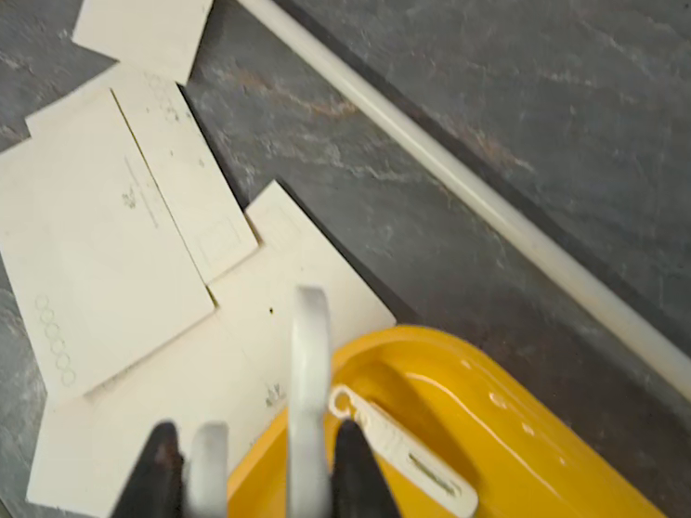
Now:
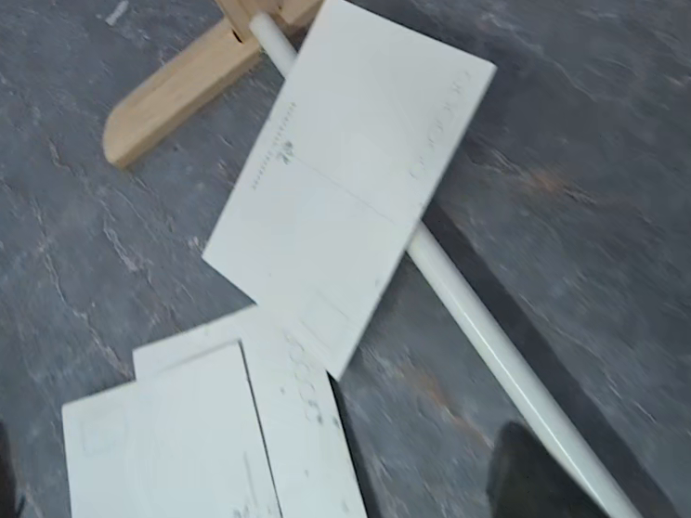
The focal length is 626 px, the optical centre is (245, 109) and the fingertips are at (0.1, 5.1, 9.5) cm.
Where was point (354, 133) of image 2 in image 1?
out of view
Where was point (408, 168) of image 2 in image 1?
out of view
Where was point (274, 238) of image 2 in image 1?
[125, 7]
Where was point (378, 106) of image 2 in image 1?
out of view
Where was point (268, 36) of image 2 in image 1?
out of view
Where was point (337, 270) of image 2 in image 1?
[174, 13]
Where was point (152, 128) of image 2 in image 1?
out of view
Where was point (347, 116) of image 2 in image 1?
out of view
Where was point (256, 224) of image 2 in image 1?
[110, 2]
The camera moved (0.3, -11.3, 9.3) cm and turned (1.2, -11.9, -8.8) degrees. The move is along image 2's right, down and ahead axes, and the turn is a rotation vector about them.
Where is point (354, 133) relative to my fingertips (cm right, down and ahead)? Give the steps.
Same point in image 1: out of view, so can't triangulate
Estimated depth: about 29.4 cm
Right of the camera = (x - centre x) * depth / focal length = (354 - 245) * 29.4 / 626 = 5.1 cm
Down from the camera = (y - centre y) * depth / focal length = (133 - 109) * 29.4 / 626 = 1.1 cm
From the fingertips = (right, down, depth) - fingertips = (5.1, 1.1, 29.4) - (0.1, 5.1, 9.5) = (5.0, -4.0, 19.9) cm
If I closed now, would that point be between the fingertips? no
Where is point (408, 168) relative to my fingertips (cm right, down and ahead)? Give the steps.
Same point in image 1: out of view, so can't triangulate
Estimated depth: about 27.5 cm
Right of the camera: about 7.1 cm
Down from the camera: about 2.4 cm
From the fingertips = (right, down, depth) - fingertips = (7.1, 2.4, 27.5) - (0.1, 5.1, 9.5) = (7.0, -2.7, 18.0) cm
If I closed now, would that point be between the fingertips? no
